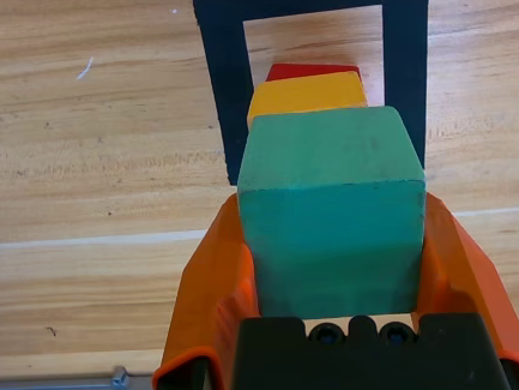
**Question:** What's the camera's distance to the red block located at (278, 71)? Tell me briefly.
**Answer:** 216mm or so.

